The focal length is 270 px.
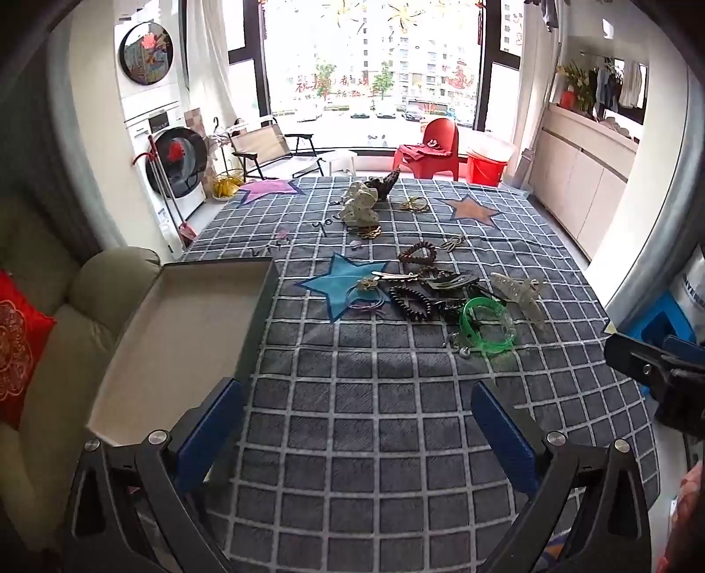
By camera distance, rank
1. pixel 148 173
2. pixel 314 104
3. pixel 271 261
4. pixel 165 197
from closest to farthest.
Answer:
pixel 271 261 → pixel 165 197 → pixel 148 173 → pixel 314 104

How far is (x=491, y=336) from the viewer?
30.7cm

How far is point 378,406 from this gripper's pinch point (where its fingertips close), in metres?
0.144

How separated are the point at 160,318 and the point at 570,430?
0.557 metres

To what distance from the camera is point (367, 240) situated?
0.444 m

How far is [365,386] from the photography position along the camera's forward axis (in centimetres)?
27.0

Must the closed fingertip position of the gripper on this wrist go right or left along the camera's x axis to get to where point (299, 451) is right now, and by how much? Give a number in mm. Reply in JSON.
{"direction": "left", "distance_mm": 52}

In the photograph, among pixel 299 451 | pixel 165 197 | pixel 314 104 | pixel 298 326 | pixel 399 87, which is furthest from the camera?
pixel 314 104

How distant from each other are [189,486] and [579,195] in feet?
6.633

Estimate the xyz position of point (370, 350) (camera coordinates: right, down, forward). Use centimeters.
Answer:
(1.6, 5.4, 30.0)

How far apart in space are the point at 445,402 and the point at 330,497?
5.70 inches

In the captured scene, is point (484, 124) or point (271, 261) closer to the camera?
point (271, 261)

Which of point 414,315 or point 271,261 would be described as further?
point 271,261

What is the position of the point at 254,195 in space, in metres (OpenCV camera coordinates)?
(-0.248, -0.262, 0.601)

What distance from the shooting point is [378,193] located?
52.5 centimetres

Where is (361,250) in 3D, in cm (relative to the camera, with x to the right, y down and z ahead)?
(0.9, -8.1, 42.4)

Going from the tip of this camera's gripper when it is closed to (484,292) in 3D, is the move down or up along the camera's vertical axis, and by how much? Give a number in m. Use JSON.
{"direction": "up", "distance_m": 0.048}

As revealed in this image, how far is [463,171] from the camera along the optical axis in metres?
1.820

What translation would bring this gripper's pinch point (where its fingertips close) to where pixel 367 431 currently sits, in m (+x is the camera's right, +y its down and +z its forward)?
(0.012, 0.088, 0.106)

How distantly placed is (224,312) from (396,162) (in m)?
1.765

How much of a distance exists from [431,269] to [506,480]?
0.295 meters

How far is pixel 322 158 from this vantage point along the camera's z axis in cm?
169.8

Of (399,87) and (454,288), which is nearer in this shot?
(454,288)

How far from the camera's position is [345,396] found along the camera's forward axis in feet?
0.865

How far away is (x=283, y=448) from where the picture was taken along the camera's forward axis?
0.225m

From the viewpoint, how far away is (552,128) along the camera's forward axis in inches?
51.41

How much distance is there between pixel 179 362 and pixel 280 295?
0.164 meters
